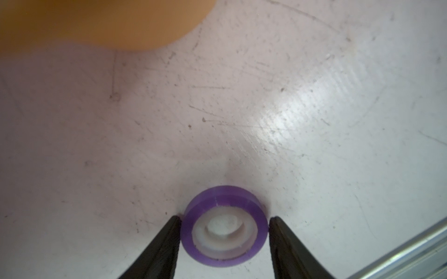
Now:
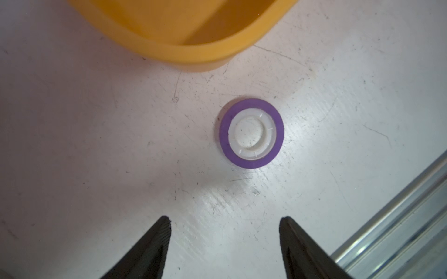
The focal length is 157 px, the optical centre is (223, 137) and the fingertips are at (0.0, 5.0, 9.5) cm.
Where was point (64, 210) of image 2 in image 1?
out of view
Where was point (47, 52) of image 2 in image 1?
out of view
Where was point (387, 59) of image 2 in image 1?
out of view
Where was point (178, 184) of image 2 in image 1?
[139, 214]
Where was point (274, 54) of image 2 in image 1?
[285, 11]
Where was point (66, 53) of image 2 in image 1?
out of view
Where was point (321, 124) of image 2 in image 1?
[353, 131]
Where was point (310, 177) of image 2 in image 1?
[325, 202]
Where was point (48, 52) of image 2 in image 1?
out of view
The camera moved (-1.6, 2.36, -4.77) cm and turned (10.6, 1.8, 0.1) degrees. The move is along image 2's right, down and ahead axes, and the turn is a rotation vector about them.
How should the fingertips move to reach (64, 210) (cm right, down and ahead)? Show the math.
Match in image 1: out of view, so can't triangulate
Estimated depth ≈ 12.4 cm
Right of the camera ≈ -12.7 cm
Down from the camera ≈ 5.4 cm
From the fingertips = (right, down, depth) - fingertips = (-12.7, 5.4, 12.4) - (0.0, 5.0, 9.5) = (-12.7, 0.4, 2.9) cm
Between the fingers? no
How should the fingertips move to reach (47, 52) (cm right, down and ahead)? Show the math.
Match in image 1: out of view, so can't triangulate
Estimated depth ≈ 10.9 cm
Right of the camera ≈ -12.3 cm
Down from the camera ≈ -5.6 cm
From the fingertips = (right, down, depth) - fingertips = (-12.3, -5.6, 10.9) - (0.0, 5.0, 9.5) = (-12.3, -10.6, 1.4) cm
Between the fingers? no
